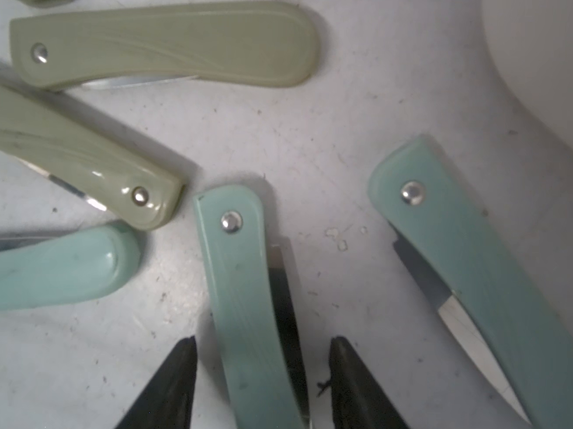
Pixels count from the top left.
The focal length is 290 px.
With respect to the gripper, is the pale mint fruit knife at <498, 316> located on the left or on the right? Right
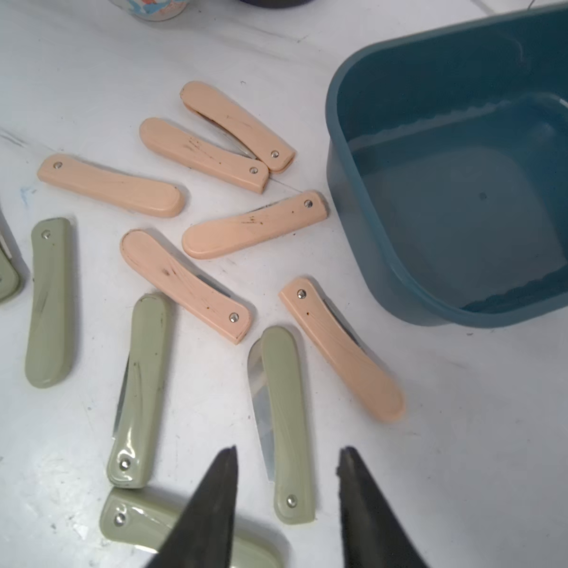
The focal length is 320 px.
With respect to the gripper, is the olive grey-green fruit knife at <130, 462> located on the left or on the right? Left
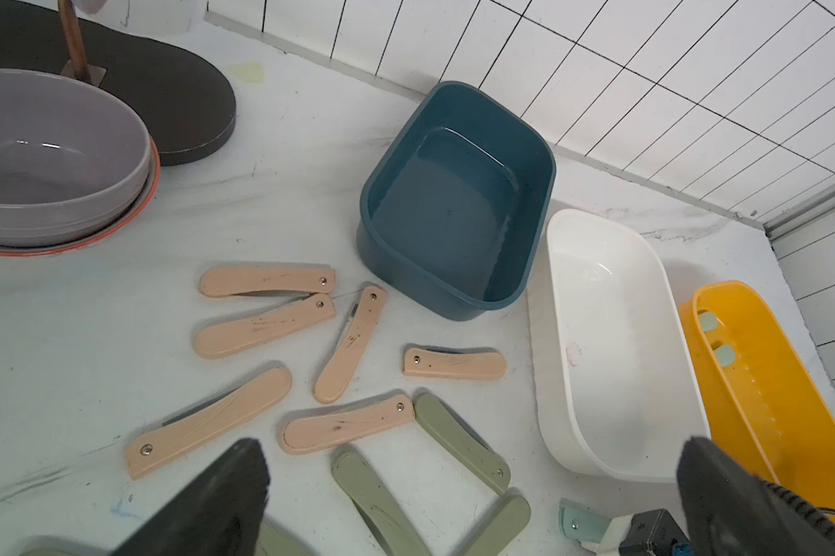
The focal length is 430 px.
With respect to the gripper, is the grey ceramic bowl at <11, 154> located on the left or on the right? Left
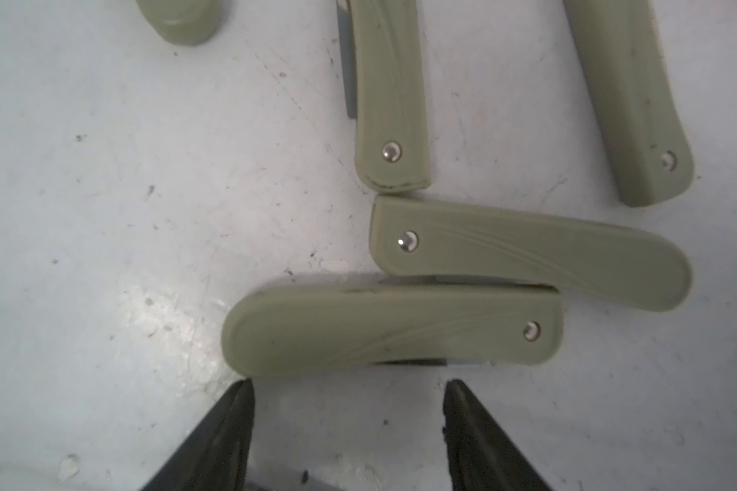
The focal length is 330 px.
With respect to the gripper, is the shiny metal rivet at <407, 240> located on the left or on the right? Right
